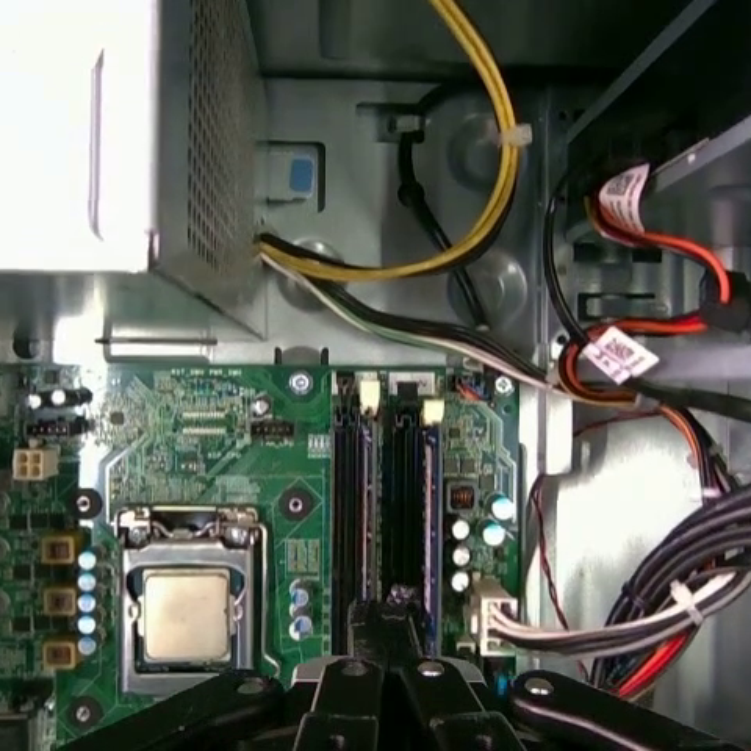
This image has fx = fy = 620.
Question: Counting pixel columns from the left edge, does the power supply box at (x=2, y=141) come after the middle column? Format: JSON
Answer: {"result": "no"}

Question: If the slot rails at (x=402, y=487) stays put and the processor socket at (x=190, y=615) is nudged sideways toward it, is the processor socket at (x=190, y=615) nudged right or left? Format: JSON
Answer: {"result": "right"}

Question: Hit the power supply box at (x=2, y=141) sideways toward the farthest side edge of the frame. Which way is that, left or right? Format: JSON
Answer: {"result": "right"}

Question: Which has less clearance from the photo's top edge, the processor socket at (x=190, y=615) or the slot rails at (x=402, y=487)? Format: JSON
Answer: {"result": "the slot rails"}

Question: If the camera were pointing due south, would the processor socket at (x=190, y=615) be west or east of the slot rails at (x=402, y=487)? Format: JSON
Answer: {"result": "east"}

